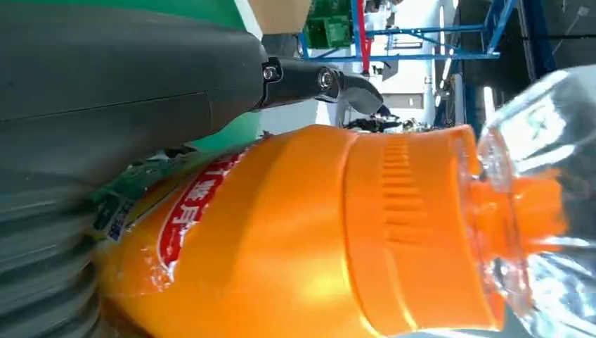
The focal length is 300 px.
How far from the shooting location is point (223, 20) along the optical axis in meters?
0.682

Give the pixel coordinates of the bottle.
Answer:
(295, 232)
